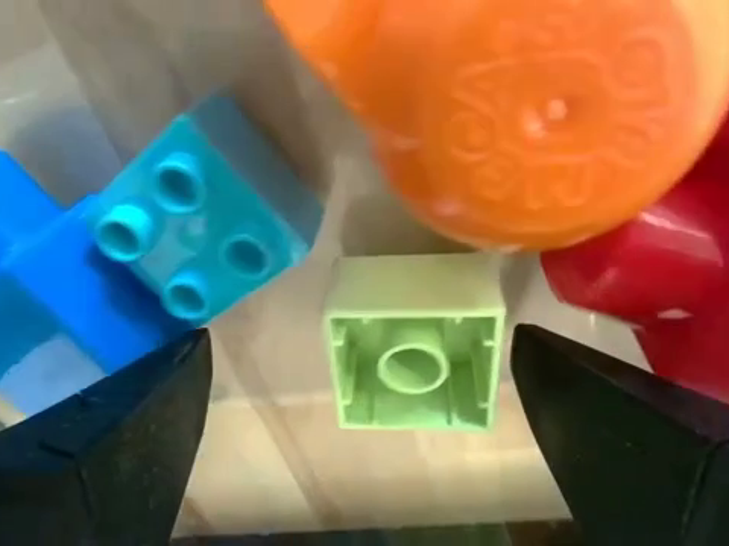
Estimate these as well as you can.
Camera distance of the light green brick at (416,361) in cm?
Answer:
10.2
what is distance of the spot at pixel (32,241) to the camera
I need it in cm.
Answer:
8.7
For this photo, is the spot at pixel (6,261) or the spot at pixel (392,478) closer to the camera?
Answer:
spot at pixel (6,261)
